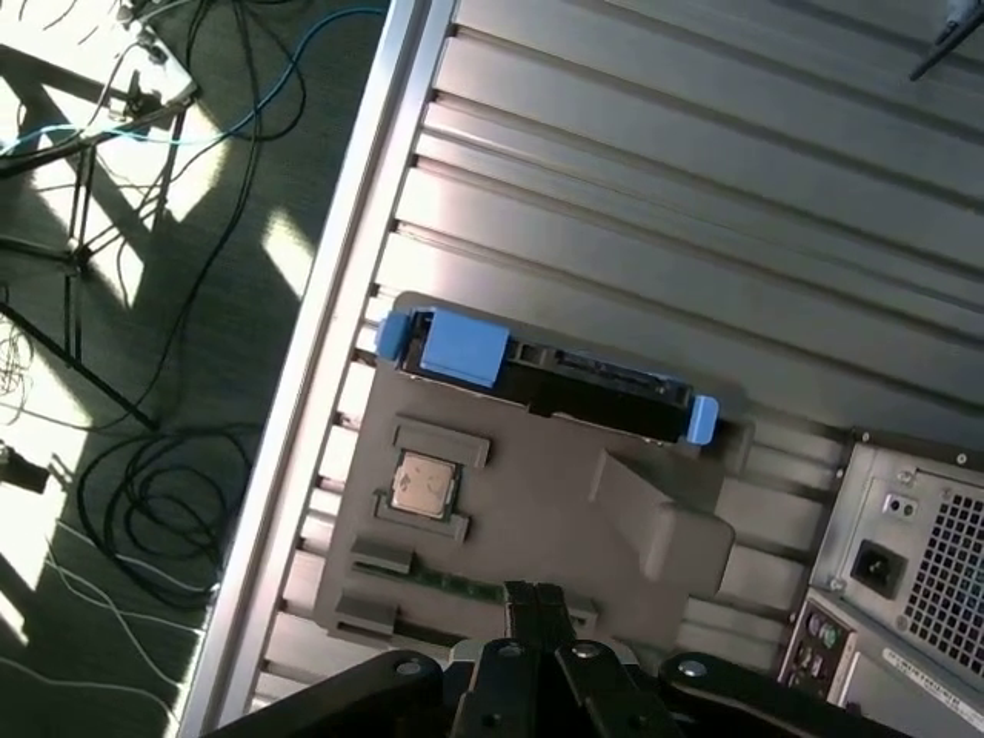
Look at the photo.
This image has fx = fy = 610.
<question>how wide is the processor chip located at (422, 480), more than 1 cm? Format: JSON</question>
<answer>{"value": true}</answer>
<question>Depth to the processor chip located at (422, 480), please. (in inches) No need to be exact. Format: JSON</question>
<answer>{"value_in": 14}</answer>
